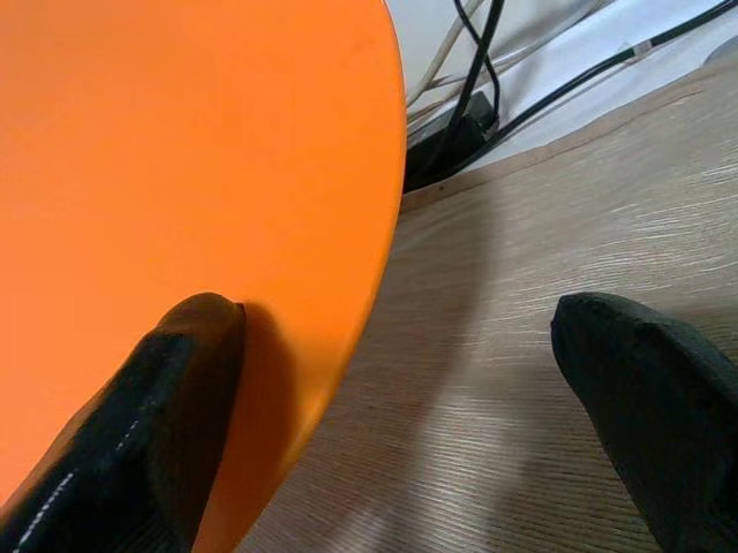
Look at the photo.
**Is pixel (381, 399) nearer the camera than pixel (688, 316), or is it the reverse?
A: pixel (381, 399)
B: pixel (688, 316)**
B

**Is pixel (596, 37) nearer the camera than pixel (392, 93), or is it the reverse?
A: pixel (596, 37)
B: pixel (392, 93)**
B

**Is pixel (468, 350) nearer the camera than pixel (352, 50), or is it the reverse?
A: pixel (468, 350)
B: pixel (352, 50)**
B

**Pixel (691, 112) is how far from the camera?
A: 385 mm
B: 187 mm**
B

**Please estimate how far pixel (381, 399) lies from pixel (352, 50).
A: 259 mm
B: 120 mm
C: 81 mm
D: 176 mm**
B

